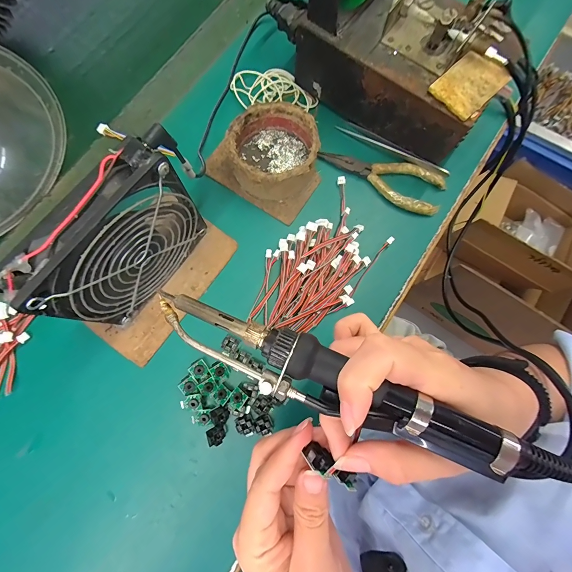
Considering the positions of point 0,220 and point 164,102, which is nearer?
point 0,220

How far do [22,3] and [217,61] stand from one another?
24.7 centimetres

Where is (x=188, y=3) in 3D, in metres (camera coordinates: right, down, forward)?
(-0.115, -0.335, 0.356)

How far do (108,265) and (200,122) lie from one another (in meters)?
0.204

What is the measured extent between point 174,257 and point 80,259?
9.7 cm

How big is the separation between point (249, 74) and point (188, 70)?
0.067 meters

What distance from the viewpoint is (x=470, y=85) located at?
0.819 feet

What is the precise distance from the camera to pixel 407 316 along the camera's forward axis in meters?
1.009

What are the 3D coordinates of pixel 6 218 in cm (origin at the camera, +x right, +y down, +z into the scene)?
(-26.5, -6.4, 28.5)

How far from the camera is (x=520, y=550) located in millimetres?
179

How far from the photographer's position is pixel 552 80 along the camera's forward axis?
2.565 ft

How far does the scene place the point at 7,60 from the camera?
7.89 inches

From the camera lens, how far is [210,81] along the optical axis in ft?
1.072

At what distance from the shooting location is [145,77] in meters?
0.331

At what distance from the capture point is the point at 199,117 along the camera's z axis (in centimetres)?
32.2

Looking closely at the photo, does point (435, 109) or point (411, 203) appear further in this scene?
point (411, 203)

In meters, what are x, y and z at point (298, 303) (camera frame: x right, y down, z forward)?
(0.012, 0.016, 0.274)

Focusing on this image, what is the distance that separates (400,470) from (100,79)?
17.75 inches

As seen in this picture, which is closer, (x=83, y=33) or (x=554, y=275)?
(x=83, y=33)

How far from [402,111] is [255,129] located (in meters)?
0.143

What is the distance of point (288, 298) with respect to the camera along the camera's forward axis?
0.906 feet

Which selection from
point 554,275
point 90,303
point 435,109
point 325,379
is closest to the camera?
point 325,379

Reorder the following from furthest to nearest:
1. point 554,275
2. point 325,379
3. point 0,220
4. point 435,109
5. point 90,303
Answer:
point 554,275, point 0,220, point 435,109, point 90,303, point 325,379
